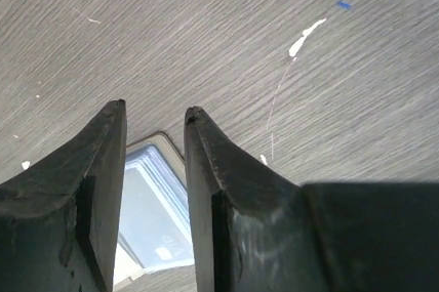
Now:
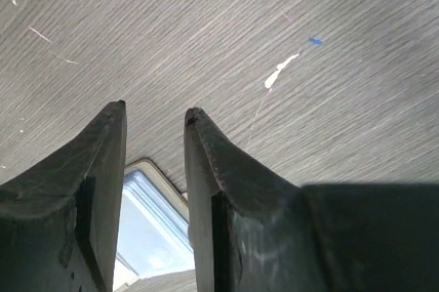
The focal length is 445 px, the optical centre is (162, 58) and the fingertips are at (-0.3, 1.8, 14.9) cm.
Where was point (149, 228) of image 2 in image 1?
[159, 210]
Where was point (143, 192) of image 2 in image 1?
[156, 168]
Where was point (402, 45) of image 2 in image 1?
[436, 12]
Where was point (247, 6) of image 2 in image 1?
out of view
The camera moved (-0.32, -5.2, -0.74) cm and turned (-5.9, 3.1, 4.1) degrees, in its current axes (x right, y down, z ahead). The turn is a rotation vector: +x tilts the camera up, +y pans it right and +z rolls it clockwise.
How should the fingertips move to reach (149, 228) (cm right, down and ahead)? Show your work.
Match in image 1: (159, 210)
Lens distortion: small
With the camera's turn undone = (159, 210) rotated by (5.9, -3.1, -4.1) degrees = (144, 161)
Shift in y = 161 - 228 = -67 px
Pixels from centre = 161 - 58 = 103 px
Depth = (focal length · move down - pixels from centre · move ahead) / shift = (445 · (-5.2) - 103 · (-0.74)) / (-67) = (-2314 - (-76.22)) / (-67) = -2237.78 / (-67) = 33.4 cm
Right of the camera = (x - centre x) · depth / focal length = (149 - 162) · 33.4 / 445 = -1.0 cm
Down from the camera = (y - centre y) · depth / focal length = (228 - 58) · 33.4 / 445 = 12.8 cm
From the fingertips = (right, down, depth) - fingertips = (-1.0, 12.8, 33.4) - (-0.3, 1.8, 14.9) = (-0.7, 11.0, 18.5) cm
If I closed now, would that point be between the fingertips? no
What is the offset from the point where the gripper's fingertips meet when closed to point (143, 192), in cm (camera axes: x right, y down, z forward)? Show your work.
Match in image 1: (156, 168)
Lens distortion: small
With the camera's turn undone = (156, 168) rotated by (5.9, -3.1, -4.1) degrees = (138, 122)
Shift in y = 122 - 192 = -70 px
Pixels from centre = 122 - 58 = 64 px
Depth = (focal length · move down - pixels from centre · move ahead) / shift = (445 · (-5.2) - 64 · (-0.74)) / (-70) = (-2314 - (-47.36)) / (-70) = -2266.64 / (-70) = 32.4 cm
Right of the camera = (x - centre x) · depth / focal length = (143 - 162) · 32.4 / 445 = -1.4 cm
Down from the camera = (y - centre y) · depth / focal length = (192 - 58) · 32.4 / 445 = 9.8 cm
From the fingertips = (right, down, depth) - fingertips = (-1.4, 9.8, 32.4) - (-0.3, 1.8, 14.9) = (-1.1, 8.0, 17.5) cm
If I closed now, would that point be between the fingertips? no
